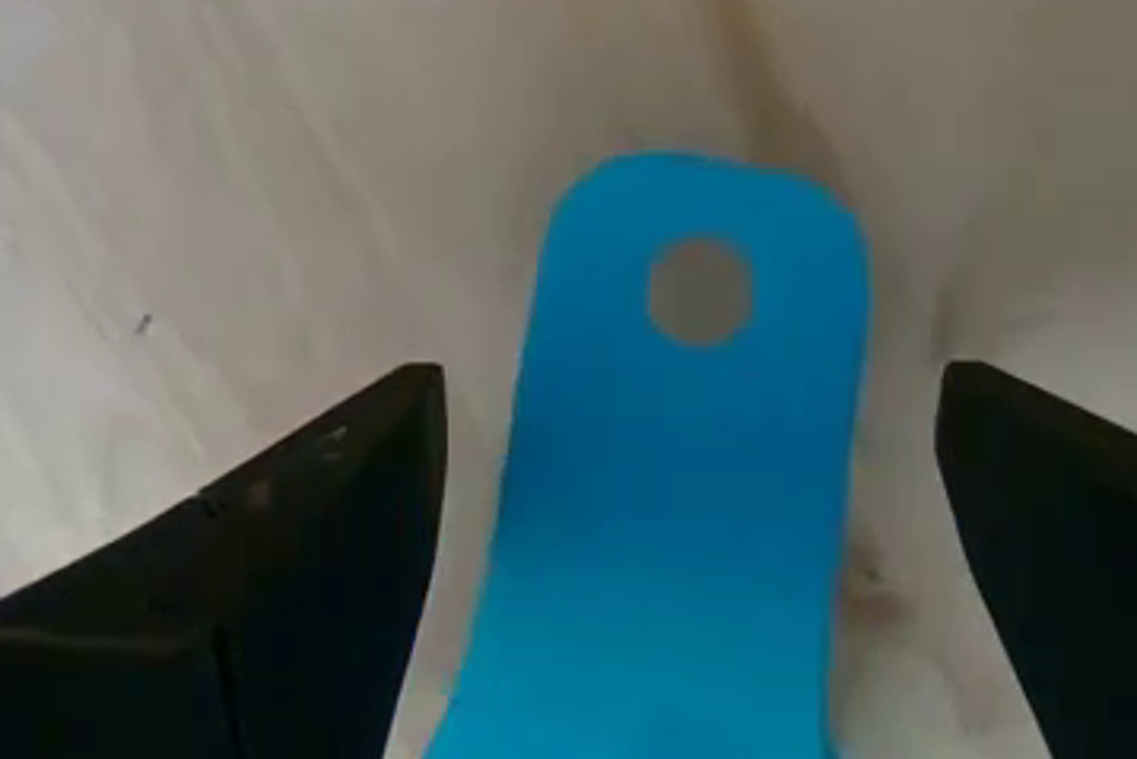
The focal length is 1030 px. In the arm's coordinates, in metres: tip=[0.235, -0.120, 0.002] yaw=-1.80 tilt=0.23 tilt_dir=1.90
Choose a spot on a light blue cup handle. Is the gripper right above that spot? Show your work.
Light blue cup handle: pixel (652, 624)
Spot straight below the gripper: (703, 414)
Gap right in the image ≈ -0.001 m
Gap up in the image ≈ -0.003 m
Image right, in the arm's axes = (cos(yaw), sin(yaw)) = (cos(-1.80), sin(-1.80)) = (-0.227, -0.974)
Image up, in the arm's axes = (-sin(yaw), cos(yaw)) = (0.974, -0.227)
Move = gap right × image right + gap up × image up = -0.001 × (-0.227, -0.974) + (-0.003) × (0.974, -0.227) = (-0.003, 0.002) m
Target = tip + move = (0.235, -0.120) + (-0.003, 0.002) = (0.232, -0.118) m
Length of the move = √((-0.003)² + 0.002²) = 0.004 m
Lined up (within 0.02 m)? 0.004 < 0.02, so yes
